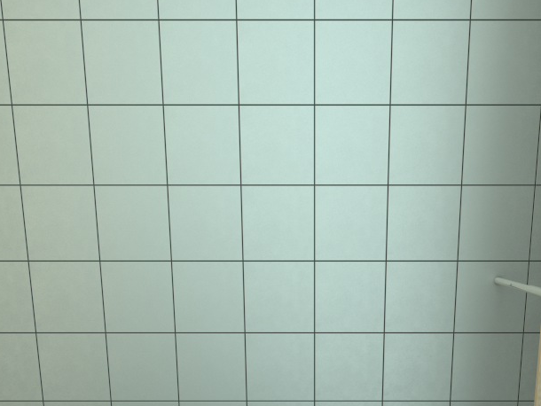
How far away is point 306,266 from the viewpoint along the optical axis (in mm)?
3497

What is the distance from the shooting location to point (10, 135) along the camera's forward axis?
359 centimetres

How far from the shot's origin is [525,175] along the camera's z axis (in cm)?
346

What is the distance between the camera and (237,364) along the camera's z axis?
350 cm

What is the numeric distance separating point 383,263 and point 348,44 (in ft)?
2.97

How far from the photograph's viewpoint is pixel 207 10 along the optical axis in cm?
356

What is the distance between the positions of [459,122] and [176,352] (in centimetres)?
161

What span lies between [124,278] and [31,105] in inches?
31.6

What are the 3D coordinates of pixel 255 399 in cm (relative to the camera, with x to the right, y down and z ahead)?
(-8, 89, 349)

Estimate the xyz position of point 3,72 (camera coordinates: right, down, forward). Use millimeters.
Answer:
(-1120, -508, 3596)

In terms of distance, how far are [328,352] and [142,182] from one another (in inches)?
43.7

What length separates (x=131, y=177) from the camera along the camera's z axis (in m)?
3.55

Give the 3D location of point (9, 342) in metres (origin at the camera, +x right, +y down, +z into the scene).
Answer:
(-1.22, 0.63, 3.56)

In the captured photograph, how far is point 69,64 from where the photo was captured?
11.7ft

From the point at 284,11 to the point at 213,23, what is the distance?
0.98 feet

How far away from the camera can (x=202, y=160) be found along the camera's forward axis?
3.54 m

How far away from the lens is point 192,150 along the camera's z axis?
11.6 ft

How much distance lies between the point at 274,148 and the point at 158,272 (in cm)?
75
